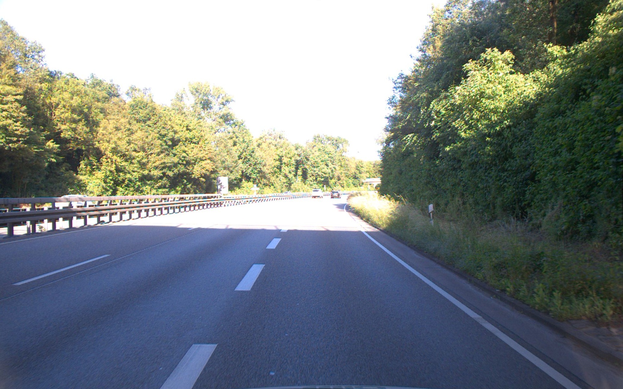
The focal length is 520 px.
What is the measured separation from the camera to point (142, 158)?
69983 millimetres

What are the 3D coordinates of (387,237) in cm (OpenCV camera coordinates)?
(242, 151, 1783)

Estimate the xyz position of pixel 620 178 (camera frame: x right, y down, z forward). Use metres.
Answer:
(5.95, -0.24, 10.27)

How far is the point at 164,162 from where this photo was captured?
78634 mm

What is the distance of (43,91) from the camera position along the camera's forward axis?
56.2 meters

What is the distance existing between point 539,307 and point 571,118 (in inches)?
285

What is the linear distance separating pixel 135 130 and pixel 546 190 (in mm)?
64216

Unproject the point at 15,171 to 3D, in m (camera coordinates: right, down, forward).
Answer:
(-28.24, -1.72, 49.13)

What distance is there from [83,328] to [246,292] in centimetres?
265

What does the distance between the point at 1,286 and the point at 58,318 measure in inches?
109

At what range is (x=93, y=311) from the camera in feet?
22.0

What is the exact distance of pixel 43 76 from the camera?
55.3 m

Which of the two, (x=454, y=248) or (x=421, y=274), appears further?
(x=454, y=248)

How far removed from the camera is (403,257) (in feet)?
41.5

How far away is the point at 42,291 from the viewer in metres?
7.92

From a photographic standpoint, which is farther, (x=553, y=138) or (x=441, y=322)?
(x=553, y=138)

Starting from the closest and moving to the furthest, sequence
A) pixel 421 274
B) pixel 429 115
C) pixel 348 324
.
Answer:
pixel 348 324 < pixel 421 274 < pixel 429 115

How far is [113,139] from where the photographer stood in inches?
2570

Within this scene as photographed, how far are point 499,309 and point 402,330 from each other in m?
1.98

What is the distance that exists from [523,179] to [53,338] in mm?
15017

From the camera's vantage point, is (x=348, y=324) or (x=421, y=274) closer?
(x=348, y=324)

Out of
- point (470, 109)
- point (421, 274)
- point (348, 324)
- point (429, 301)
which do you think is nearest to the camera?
point (348, 324)

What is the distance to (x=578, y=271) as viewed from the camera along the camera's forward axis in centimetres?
690
